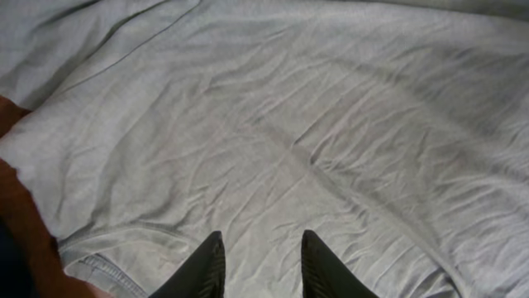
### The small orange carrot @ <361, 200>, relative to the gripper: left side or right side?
I can't see the small orange carrot here.

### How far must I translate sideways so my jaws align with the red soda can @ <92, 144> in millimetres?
I can't answer that: there isn't a red soda can in the photo.

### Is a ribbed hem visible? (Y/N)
Y

